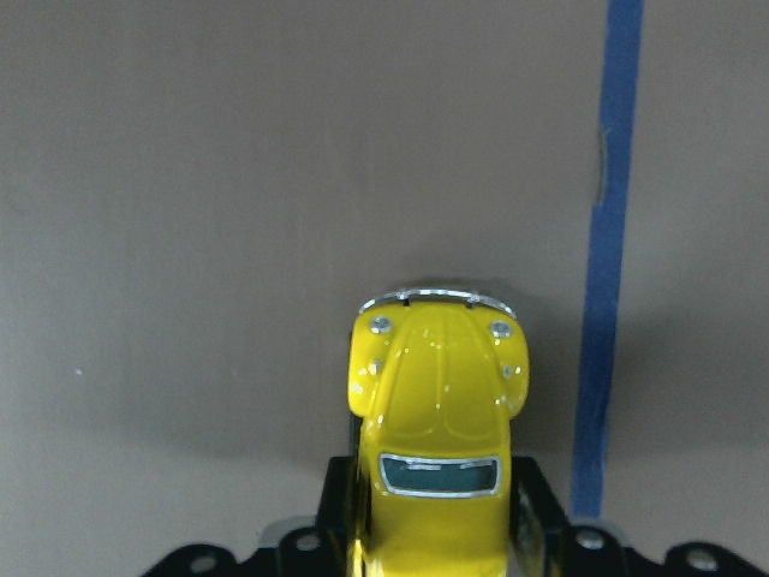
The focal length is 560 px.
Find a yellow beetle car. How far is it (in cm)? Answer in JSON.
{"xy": [439, 355], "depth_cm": 14.2}
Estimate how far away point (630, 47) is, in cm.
15.6
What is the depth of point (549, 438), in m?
0.174
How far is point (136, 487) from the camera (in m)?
0.172
